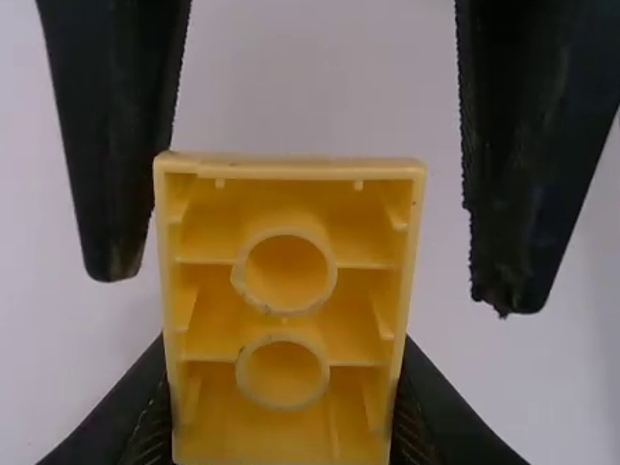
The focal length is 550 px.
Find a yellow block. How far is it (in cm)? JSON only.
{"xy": [289, 253], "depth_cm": 7.4}
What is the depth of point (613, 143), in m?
0.337
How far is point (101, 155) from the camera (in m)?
0.065
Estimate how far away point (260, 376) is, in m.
0.076
